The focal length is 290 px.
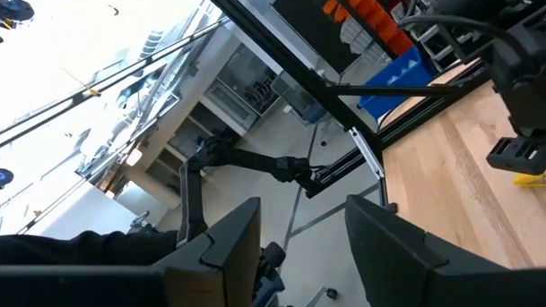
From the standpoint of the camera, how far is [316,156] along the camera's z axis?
347.2 cm

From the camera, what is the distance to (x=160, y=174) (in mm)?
5585

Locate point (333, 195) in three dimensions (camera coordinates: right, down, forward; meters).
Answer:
(0.554, 0.384, 2.627)

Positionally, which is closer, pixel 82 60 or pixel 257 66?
pixel 82 60

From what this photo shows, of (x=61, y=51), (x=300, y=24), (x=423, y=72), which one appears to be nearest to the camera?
(x=423, y=72)

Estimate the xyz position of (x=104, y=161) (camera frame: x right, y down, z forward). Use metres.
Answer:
(-3.043, 0.146, 5.206)

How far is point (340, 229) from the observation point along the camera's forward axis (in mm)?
2178

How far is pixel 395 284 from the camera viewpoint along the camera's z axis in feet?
0.230

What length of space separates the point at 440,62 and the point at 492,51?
2.123m

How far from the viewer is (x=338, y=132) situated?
3.403m

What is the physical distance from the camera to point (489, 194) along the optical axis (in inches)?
17.72

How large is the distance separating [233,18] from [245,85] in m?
4.955

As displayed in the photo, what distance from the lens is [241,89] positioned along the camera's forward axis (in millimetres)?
5538

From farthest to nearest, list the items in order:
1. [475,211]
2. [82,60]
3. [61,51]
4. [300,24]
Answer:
1. [300,24]
2. [82,60]
3. [61,51]
4. [475,211]

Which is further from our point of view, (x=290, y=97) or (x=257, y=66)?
(x=257, y=66)

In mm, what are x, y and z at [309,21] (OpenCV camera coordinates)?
(540, -1953, 4272)

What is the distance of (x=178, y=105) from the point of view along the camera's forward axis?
5.496 m

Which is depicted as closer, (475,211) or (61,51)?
(475,211)

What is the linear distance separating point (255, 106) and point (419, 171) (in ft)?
16.857

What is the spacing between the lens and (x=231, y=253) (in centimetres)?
6.3

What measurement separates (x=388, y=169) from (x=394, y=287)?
690 mm

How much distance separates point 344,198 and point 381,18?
1.483 metres

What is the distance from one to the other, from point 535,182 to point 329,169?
1.801 ft
